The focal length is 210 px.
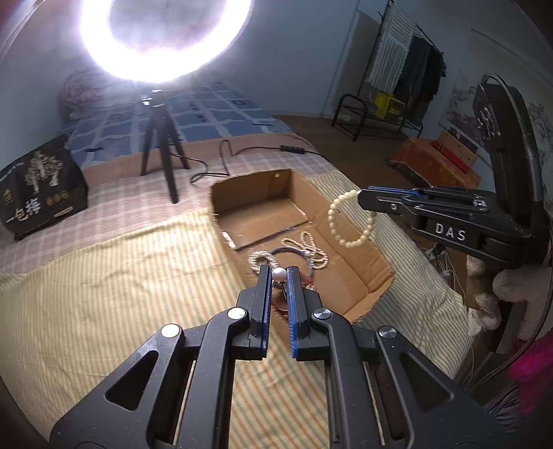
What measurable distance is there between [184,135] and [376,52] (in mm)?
1760

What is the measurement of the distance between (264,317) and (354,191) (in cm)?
14.2

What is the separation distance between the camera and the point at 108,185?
0.340 meters

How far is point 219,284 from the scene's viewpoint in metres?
0.263

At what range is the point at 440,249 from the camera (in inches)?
32.06

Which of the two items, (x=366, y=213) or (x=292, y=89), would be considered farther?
(x=292, y=89)

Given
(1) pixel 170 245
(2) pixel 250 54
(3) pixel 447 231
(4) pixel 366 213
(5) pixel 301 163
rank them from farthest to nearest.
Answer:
(2) pixel 250 54, (5) pixel 301 163, (4) pixel 366 213, (1) pixel 170 245, (3) pixel 447 231

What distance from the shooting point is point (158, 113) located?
282 millimetres

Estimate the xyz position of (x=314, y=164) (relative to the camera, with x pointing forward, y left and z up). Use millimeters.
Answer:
(538, -96, 140)

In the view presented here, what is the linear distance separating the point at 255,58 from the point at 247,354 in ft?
5.878

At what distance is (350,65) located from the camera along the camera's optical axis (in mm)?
1674

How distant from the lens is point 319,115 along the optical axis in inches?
79.39

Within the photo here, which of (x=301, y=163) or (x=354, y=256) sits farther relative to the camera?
(x=301, y=163)

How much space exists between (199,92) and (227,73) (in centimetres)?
51.3

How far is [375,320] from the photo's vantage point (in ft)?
0.863

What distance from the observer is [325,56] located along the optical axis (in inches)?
59.63

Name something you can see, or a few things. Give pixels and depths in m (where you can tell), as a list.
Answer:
- shallow open brown cardboard box [349,272]: 0.311 m
- bed [103,294]: 0.202 m
- cream beaded bracelet [349,221]

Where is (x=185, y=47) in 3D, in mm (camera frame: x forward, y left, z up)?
(224, 140, 260)
